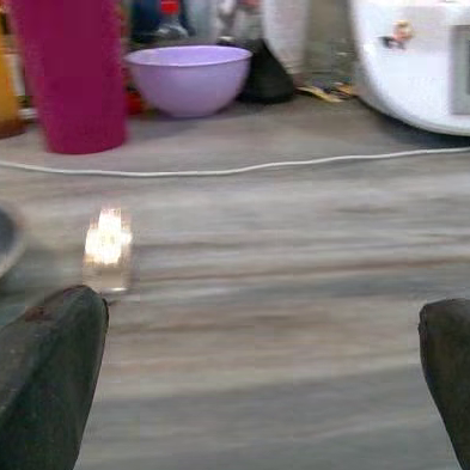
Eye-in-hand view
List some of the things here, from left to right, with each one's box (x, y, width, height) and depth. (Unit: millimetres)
- shiny metal object: [84, 208, 49, 87], 278 mm
- clear plastic container: [155, 0, 34, 47], 616 mm

